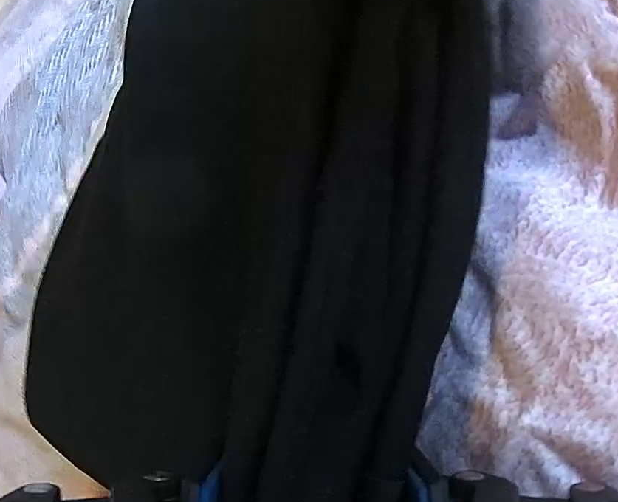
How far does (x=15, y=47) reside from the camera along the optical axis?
0.714 meters

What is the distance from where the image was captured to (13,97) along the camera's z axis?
2.200 feet

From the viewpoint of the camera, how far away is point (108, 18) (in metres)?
0.532

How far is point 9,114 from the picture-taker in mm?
668
